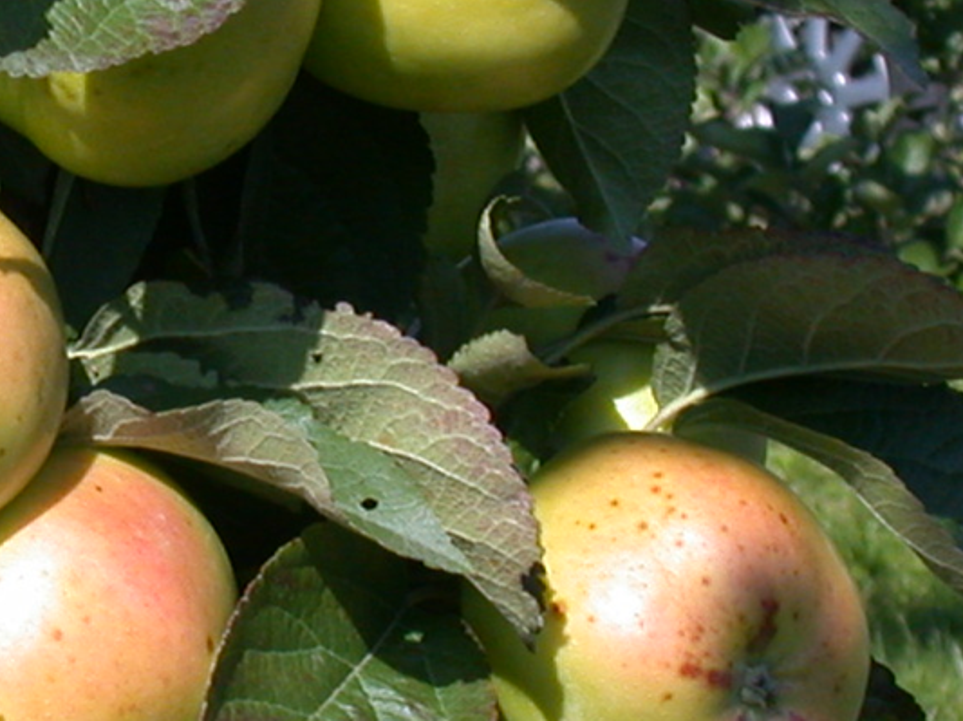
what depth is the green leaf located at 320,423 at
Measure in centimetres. 67.6 centimetres
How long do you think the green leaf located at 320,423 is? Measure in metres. 0.086 metres
